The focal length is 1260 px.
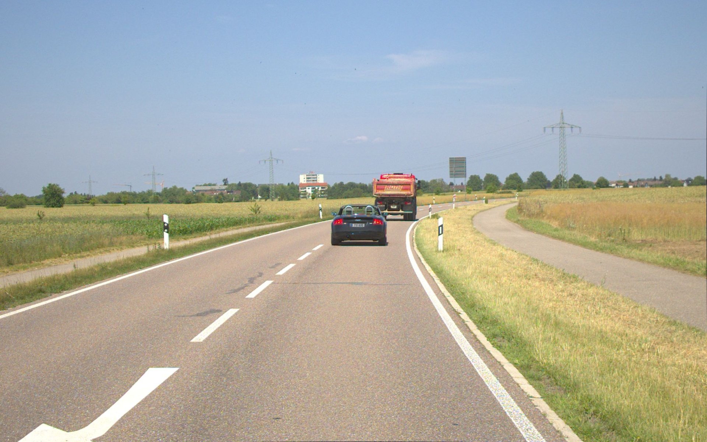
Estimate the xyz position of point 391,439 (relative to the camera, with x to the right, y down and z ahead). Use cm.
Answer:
(26, 139, 795)

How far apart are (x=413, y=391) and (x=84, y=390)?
259cm

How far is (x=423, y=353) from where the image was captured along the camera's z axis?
12563 mm

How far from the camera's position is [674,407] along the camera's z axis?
8.99 m

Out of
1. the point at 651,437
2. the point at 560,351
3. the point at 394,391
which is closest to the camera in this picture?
the point at 651,437

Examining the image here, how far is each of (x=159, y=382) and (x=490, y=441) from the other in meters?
3.34

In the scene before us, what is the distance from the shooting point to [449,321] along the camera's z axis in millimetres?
15632

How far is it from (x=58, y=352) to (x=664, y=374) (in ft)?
18.8

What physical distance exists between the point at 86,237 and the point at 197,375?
4055 cm

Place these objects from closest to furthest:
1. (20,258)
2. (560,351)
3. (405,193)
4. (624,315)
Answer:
(560,351) → (624,315) → (20,258) → (405,193)

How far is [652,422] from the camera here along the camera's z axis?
836 centimetres

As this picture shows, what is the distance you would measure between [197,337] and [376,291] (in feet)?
22.5

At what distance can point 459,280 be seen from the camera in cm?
2260

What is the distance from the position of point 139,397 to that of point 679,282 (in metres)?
18.2

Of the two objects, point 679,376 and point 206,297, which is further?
point 206,297

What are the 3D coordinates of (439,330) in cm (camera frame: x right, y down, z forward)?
(102, 130, 1452)

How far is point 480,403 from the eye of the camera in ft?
30.9

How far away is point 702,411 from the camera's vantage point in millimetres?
8688

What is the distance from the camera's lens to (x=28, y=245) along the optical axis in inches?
1678

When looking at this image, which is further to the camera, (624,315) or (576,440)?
(624,315)

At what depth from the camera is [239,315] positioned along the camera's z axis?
1619cm

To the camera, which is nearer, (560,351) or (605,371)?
(605,371)

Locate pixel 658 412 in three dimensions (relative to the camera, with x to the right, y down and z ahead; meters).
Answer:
(2.11, 1.33, 8.63)
